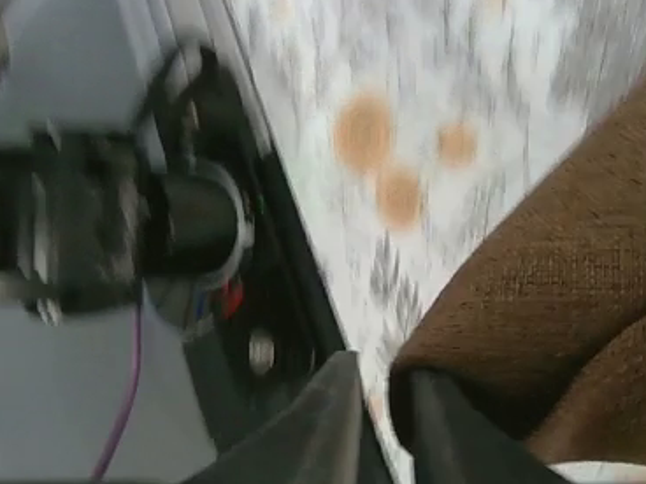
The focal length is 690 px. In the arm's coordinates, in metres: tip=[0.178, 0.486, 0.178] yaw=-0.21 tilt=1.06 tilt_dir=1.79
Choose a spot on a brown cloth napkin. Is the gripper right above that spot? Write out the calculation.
Brown cloth napkin: at (641, 314)
Going straight down, the gripper lands at: (614, 341)
Error right in the picture ≈ 0.048 m
Error up in the picture ≈ 0.011 m
Picture right, in the arm's axes = (cos(yaw), sin(yaw)) = (cos(-0.21), sin(-0.21)) = (0.978, -0.208)
Picture up, in the arm's axes = (-sin(yaw), cos(yaw)) = (0.208, 0.978)
Move = error right * picture right + error up * picture up = 0.048 * (0.978, -0.208) + 0.011 * (0.208, 0.978) = (0.049, 0.001) m
Target = tip + move = (0.178, 0.486) + (0.049, 0.001) = (0.227, 0.487) m
Length of the move = sqrt(0.049^2 + 0.001^2) = 0.049 m
Lined up (within 0.02 m)? 0.049 >= 0.02, so no
